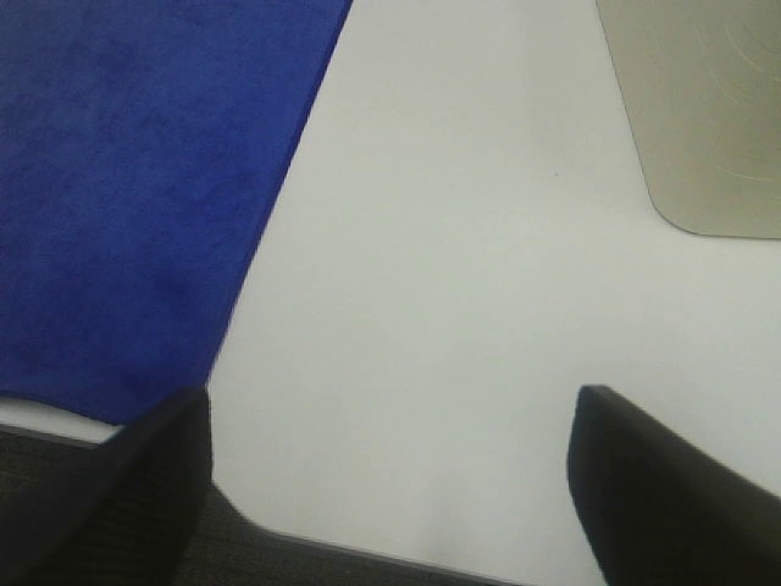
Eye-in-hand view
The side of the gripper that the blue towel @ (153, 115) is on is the left.
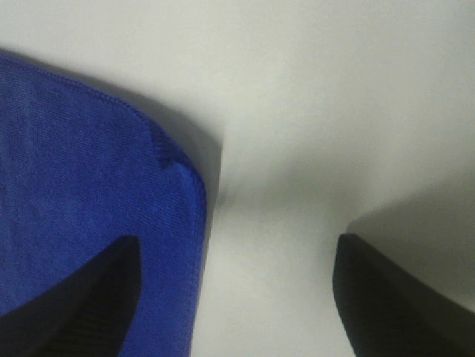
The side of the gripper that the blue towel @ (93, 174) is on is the left.
